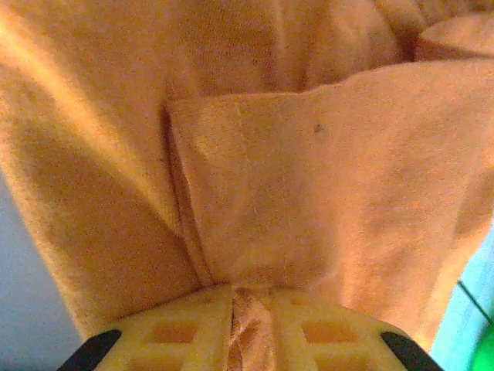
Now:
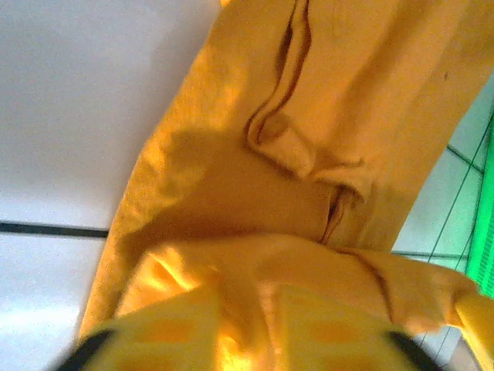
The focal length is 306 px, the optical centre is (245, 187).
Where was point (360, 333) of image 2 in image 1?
on the gripper
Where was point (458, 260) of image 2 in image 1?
out of view
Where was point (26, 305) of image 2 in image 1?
out of view
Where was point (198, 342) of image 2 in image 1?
on the gripper
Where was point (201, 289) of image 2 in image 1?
moved
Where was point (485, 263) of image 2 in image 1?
out of view
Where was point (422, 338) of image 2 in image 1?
out of view
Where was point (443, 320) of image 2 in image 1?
out of view
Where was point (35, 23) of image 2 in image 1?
out of view
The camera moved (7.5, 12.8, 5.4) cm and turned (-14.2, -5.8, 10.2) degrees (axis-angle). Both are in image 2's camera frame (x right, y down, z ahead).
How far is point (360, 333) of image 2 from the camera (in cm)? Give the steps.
In image 1: it moves with the camera, so can't triangulate
Depth ≈ 6.3 cm
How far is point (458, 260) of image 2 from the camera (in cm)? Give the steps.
In image 1: out of view, so can't triangulate
Depth ≈ 37.2 cm
